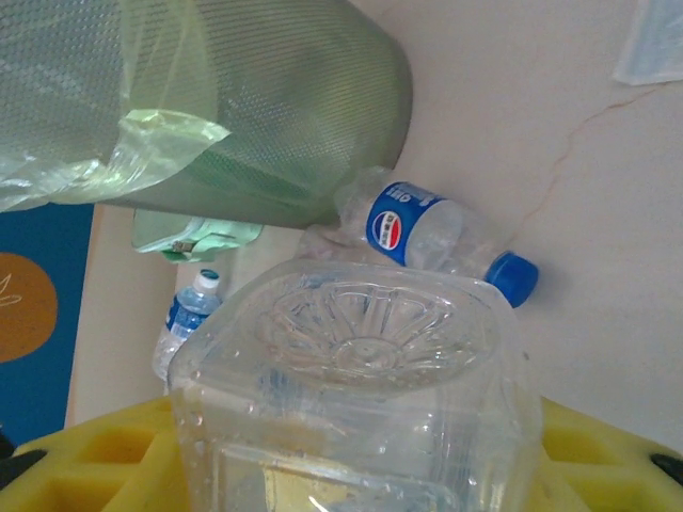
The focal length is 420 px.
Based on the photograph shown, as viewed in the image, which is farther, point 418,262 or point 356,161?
point 356,161

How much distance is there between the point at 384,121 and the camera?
1.124 feet

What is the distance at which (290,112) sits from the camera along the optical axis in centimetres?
28.4

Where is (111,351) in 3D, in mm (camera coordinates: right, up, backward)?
(-381, -160, -696)

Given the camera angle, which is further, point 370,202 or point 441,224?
point 370,202

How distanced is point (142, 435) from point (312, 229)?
0.295 m

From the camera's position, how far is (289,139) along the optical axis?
0.293 m

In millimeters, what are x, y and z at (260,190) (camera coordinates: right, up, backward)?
(-60, 51, -323)

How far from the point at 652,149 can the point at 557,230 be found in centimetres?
6.4

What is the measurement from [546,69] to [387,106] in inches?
4.67

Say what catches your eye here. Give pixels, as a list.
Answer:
- clear bottle (352,364)

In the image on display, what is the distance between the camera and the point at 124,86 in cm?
20.4

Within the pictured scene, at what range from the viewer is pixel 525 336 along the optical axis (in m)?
0.264

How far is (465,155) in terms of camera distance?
1.034 ft

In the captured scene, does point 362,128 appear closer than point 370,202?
No

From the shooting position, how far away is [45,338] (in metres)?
0.638

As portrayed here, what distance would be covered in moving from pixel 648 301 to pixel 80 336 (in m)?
0.741

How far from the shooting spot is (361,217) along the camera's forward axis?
30.8 cm
